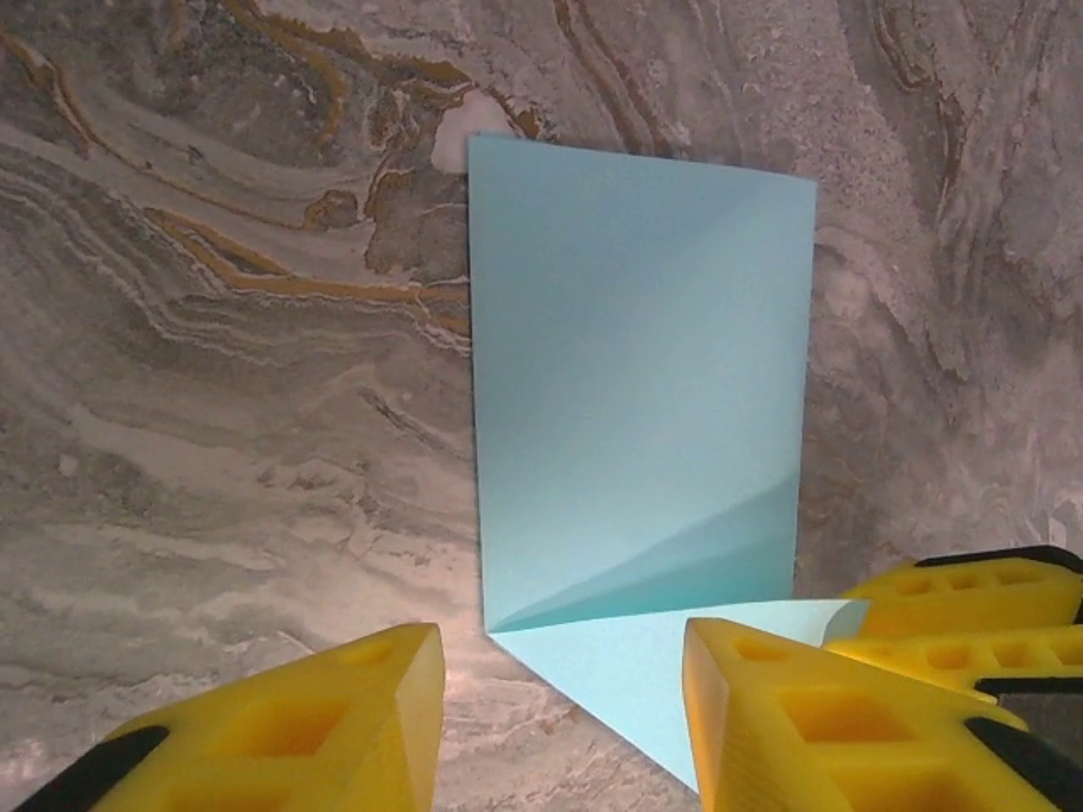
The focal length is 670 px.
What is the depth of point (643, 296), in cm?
15.9
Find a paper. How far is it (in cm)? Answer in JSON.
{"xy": [635, 373], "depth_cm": 15.9}
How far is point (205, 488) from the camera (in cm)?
10.7
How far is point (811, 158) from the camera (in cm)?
19.3
